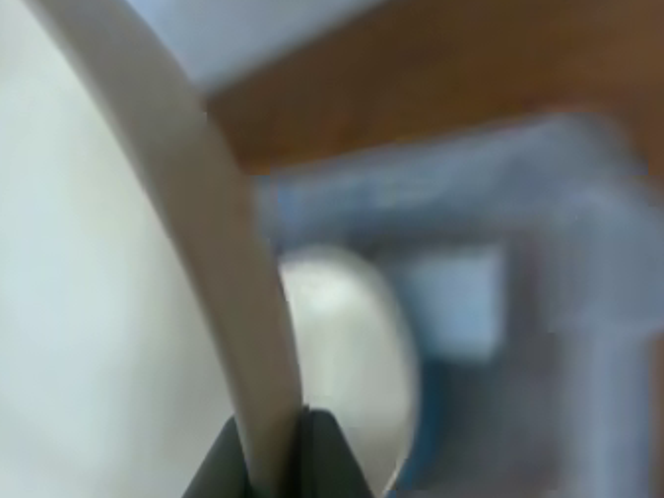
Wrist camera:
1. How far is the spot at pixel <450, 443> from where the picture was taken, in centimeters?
48.0 cm
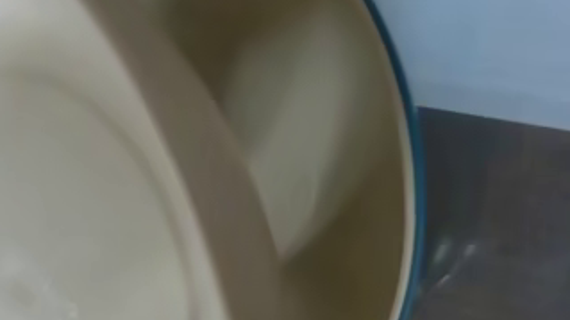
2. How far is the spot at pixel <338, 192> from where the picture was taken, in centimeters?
19.3 cm
